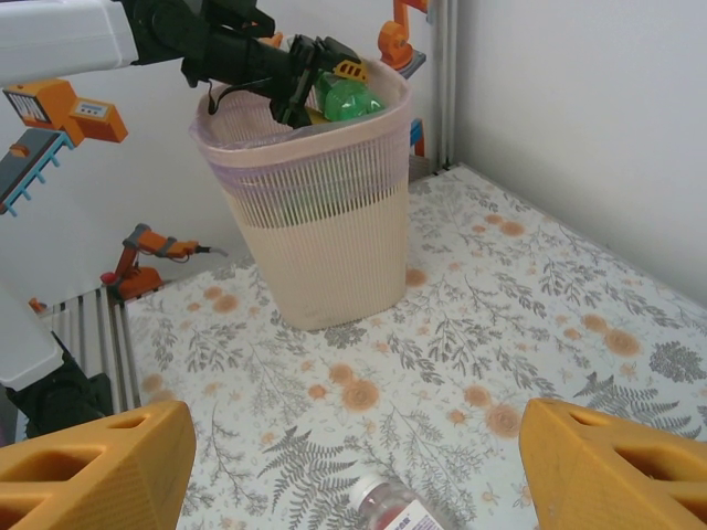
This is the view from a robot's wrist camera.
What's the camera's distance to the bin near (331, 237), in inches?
20.5 in.
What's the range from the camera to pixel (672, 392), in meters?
0.495 m.
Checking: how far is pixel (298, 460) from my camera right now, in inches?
19.4 in.
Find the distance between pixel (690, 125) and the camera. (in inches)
21.5 in.
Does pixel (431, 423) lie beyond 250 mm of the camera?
Yes.
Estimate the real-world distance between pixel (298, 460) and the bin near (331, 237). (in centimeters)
25.9 cm.
